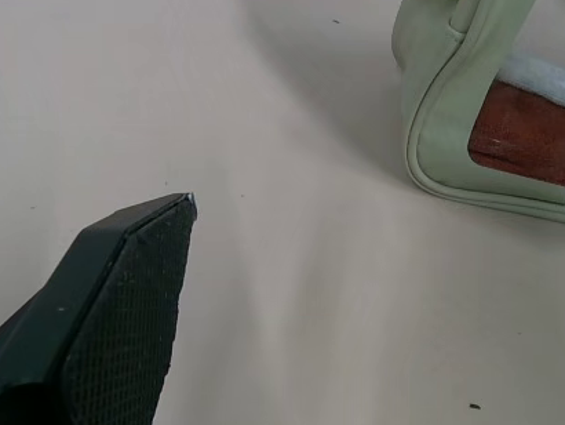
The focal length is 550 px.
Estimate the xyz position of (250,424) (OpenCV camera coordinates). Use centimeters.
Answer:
(-0.8, 5.8, 15.4)

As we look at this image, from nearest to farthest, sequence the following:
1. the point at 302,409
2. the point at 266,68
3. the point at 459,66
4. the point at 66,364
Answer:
the point at 66,364 < the point at 302,409 < the point at 459,66 < the point at 266,68

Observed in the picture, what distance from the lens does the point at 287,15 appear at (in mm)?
318

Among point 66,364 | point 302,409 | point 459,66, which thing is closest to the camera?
point 66,364

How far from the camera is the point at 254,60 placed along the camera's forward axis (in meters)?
0.281

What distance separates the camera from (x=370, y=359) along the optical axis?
0.580 ft

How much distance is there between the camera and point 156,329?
82mm

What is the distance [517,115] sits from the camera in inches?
9.14

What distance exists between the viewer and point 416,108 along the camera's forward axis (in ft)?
0.723

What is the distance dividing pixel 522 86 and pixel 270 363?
0.558 ft

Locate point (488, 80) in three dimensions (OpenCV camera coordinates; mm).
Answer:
(81, -52, 205)

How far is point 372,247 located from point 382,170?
47mm

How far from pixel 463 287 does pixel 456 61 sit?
8.7 centimetres

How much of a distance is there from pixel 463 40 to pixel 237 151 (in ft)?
0.333

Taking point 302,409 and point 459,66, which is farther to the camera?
point 459,66

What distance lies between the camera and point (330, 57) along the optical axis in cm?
29.7

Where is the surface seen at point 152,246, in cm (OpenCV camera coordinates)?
(-1.9, 0.5, 8.3)

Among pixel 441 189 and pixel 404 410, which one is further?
pixel 441 189

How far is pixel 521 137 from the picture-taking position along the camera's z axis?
227 mm

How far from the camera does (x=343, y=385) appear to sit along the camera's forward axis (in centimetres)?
16.9

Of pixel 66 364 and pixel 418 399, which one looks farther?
pixel 418 399

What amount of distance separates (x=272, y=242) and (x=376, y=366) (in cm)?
5.8

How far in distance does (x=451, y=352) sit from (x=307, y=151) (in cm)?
10.5
